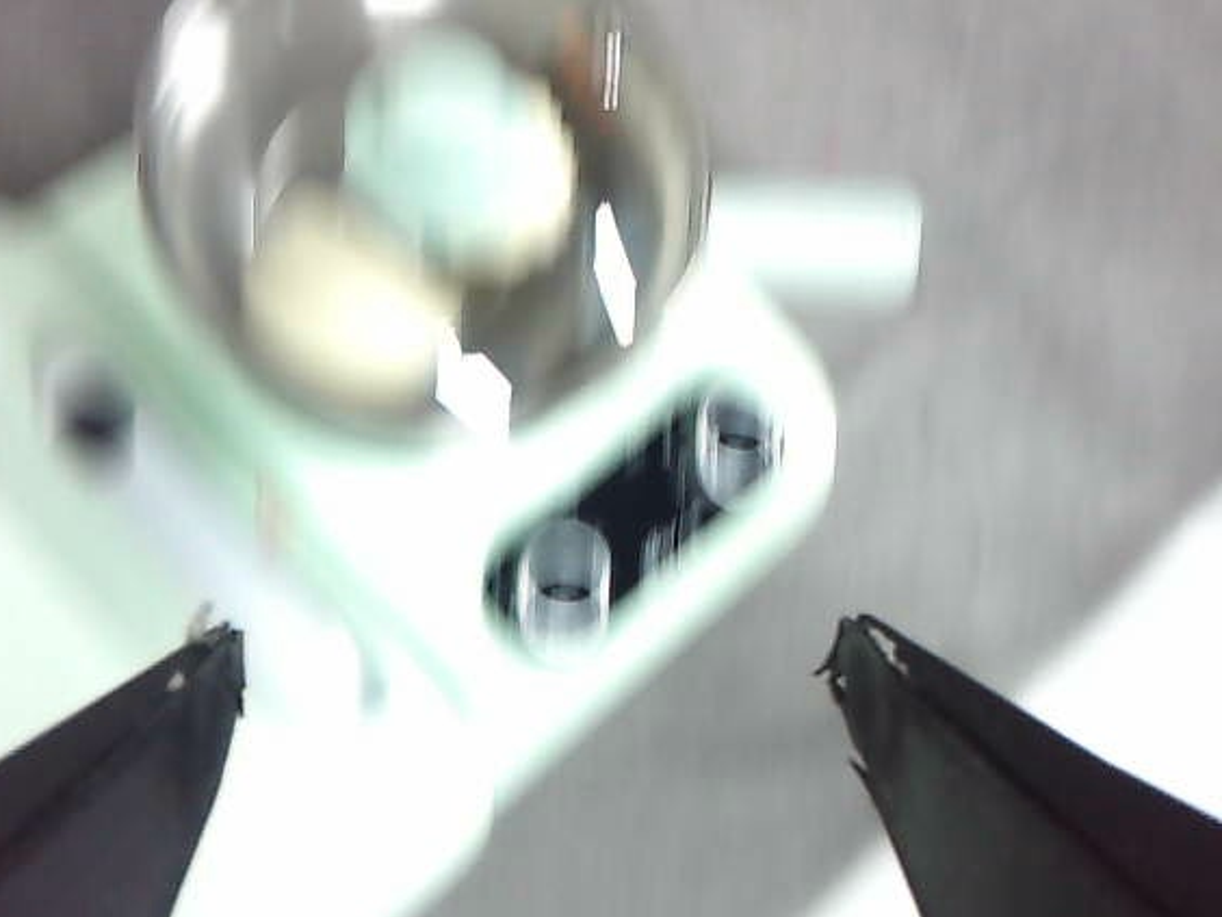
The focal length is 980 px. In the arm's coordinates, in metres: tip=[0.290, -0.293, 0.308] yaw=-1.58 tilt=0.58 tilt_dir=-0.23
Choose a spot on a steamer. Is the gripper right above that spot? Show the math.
Steamer: at (423, 178)
Spot straight below the gripper: (457, 633)
Gap right in the picture: about -0.016 m
Gap up in the picture: about 0.109 m
Picture right, in the arm's axes = (cos(yaw), sin(yaw)) = (cos(-1.58), sin(-1.58)) = (-0.009, -1.000)
Picture up, in the arm's axes = (-sin(yaw), cos(yaw)) = (1.000, -0.009)
Move = gap right * picture right + gap up * picture up = -0.016 * (-0.009, -1.000) + 0.109 * (1.000, -0.009) = (0.109, 0.015) m
New position = tip + move = (0.290, -0.293) + (0.109, 0.015) = (0.399, -0.278) m
Distance to move = sqrt(0.109^2 + 0.015^2) = 0.110 m
Lined up (within 0.02 m)? 0.110 >= 0.02, so no
